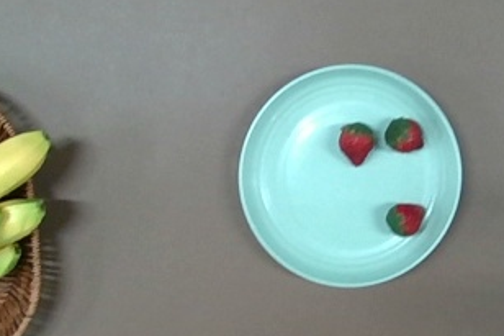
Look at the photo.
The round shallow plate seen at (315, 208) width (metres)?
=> 0.198 m
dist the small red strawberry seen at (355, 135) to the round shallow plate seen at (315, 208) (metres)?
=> 0.081 m
